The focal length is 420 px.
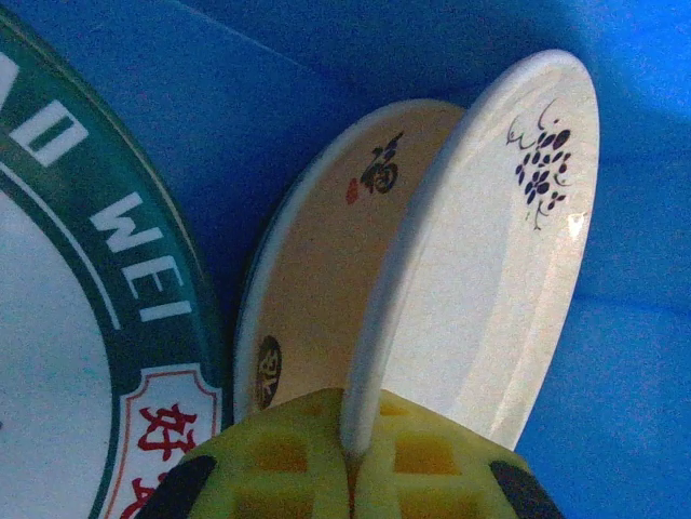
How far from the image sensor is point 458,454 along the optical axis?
64mm

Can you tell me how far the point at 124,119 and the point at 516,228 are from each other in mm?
123

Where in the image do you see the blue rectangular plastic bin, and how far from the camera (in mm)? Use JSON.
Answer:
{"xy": [648, 357], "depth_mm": 164}

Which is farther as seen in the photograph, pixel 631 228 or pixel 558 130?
pixel 631 228

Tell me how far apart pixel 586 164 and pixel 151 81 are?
0.141 metres

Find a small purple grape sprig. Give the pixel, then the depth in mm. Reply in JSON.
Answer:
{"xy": [537, 186], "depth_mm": 140}

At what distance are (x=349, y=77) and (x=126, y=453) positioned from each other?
0.391 ft

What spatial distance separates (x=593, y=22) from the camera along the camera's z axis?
0.300 ft

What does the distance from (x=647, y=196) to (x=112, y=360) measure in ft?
0.643

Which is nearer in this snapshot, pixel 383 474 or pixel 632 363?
pixel 383 474

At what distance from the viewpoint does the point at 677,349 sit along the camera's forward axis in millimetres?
158

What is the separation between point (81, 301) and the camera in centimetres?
8.8

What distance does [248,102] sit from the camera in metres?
0.119

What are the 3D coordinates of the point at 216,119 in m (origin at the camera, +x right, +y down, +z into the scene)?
(-0.035, -0.038, 0.114)

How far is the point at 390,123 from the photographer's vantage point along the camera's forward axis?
107 mm

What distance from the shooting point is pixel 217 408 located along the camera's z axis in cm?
9.8

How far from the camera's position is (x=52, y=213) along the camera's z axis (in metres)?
0.081

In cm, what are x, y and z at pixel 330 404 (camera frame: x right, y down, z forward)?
(-0.3, 2.8, 8.0)

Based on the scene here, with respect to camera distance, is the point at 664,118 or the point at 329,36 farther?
the point at 664,118
